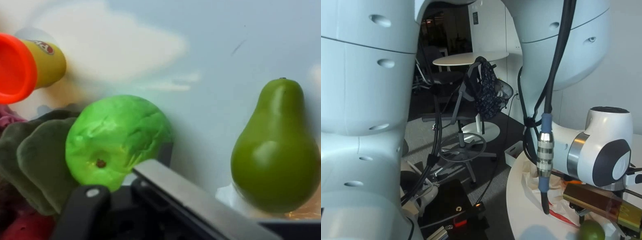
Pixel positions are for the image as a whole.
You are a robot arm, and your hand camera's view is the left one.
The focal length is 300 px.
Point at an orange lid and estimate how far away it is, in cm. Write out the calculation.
Pixel: (3, 68)
Edge pixels: (1, 33), (1, 103)
Apparent span = 103 − 33 = 70 px
Real span ≈ 5.1 cm
Depth = focal length × real span / apparent span = 300 × 5.1 / 70 = 21.9 cm
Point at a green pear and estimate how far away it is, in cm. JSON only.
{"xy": [277, 154], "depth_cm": 19.4}
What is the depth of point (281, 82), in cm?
21.3
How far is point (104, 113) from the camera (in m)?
0.209
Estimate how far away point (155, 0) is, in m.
0.240
